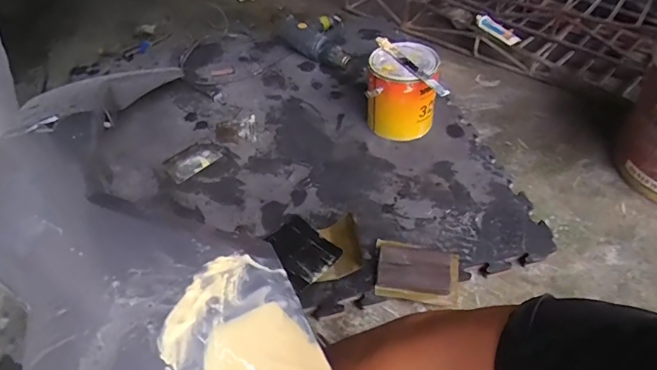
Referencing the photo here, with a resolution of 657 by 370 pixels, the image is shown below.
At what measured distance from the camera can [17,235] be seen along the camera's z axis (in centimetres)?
47.3

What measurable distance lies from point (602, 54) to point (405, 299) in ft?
3.166

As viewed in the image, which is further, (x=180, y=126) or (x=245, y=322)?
(x=180, y=126)

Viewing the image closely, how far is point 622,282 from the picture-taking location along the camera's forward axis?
2.709 feet

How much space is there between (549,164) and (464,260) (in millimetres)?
385

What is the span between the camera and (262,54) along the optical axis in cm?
141.1

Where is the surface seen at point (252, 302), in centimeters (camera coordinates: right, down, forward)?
(-6.6, 10.1, 39.3)

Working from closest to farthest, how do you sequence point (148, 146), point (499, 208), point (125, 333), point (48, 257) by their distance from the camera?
point (125, 333) < point (48, 257) < point (499, 208) < point (148, 146)

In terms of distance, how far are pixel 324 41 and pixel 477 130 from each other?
493mm

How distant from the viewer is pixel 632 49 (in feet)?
4.450

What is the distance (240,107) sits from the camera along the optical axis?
121.2 centimetres

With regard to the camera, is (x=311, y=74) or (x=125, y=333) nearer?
(x=125, y=333)

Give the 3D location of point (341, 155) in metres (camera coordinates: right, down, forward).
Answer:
(0.030, -0.068, 1.059)

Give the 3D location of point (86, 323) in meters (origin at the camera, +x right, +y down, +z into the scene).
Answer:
(-0.199, 0.114, 0.374)

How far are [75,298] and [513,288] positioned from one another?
71.3 cm

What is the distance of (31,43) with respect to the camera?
1.551 m

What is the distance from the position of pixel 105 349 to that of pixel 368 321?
20.54 inches

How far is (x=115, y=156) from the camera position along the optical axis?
1.075m

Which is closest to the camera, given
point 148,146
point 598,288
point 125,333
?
point 125,333

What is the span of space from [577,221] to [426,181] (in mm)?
310

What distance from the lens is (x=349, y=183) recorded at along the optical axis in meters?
1.001

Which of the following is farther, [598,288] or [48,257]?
[598,288]

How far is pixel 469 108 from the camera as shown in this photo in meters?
1.189
